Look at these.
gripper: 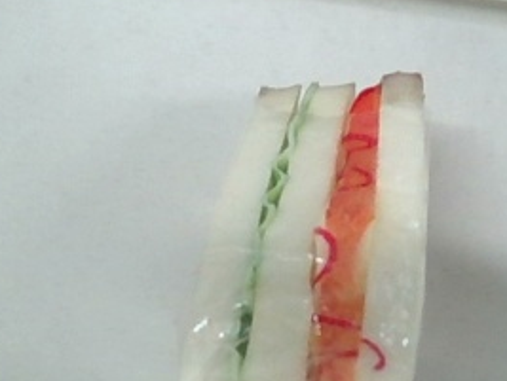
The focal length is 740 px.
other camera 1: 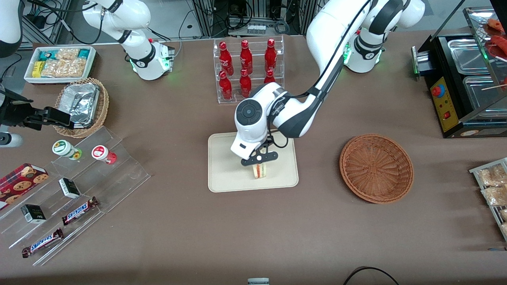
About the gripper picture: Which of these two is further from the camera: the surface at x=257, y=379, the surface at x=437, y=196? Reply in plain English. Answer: Looks like the surface at x=437, y=196.
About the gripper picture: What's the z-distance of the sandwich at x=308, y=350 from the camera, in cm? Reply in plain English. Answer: The camera is 14.8 centimeters from the sandwich at x=308, y=350.
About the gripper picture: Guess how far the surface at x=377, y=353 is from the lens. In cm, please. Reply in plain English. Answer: Looks like 14.6 centimeters.
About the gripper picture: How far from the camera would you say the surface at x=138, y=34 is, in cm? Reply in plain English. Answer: Its depth is about 26.7 centimeters.
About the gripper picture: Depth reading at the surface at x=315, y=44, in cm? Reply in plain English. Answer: The surface at x=315, y=44 sits about 25.7 centimeters away.
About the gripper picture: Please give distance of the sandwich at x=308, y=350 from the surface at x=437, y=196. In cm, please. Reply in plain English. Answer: Around 12.3 centimeters, point to point.
